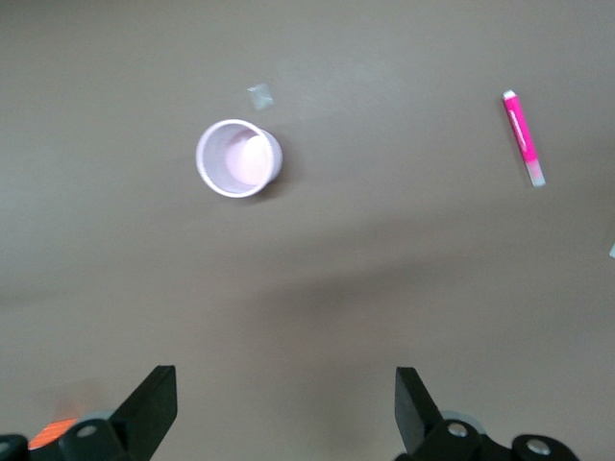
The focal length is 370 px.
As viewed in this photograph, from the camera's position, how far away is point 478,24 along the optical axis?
472 millimetres

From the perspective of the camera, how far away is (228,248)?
22.07 inches

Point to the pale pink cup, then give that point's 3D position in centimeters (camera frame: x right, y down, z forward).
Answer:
(238, 158), at (-10.1, -10.7, 52.6)

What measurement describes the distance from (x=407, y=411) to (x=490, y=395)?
0.555 meters

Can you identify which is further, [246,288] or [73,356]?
[73,356]

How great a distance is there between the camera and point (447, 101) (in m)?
0.495

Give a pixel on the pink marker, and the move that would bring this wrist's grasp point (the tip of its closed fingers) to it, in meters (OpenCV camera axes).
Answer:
(521,137), offset (0.293, -0.192, 0.330)

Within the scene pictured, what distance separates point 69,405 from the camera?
0.642 meters

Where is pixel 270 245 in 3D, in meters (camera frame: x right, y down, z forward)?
(-0.059, 0.016, 0.555)

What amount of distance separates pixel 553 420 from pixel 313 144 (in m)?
0.573

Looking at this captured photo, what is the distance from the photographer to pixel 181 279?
57.6cm

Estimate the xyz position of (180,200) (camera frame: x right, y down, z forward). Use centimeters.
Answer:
(-19.2, -5.1, 54.9)

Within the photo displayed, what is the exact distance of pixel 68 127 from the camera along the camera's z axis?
0.535 meters

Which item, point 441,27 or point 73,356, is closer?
point 441,27

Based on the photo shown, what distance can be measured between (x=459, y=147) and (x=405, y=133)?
0.253 ft

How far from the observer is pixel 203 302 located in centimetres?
58.2

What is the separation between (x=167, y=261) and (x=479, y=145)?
0.483m

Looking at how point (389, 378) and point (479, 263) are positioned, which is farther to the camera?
point (389, 378)

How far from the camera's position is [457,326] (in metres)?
0.564
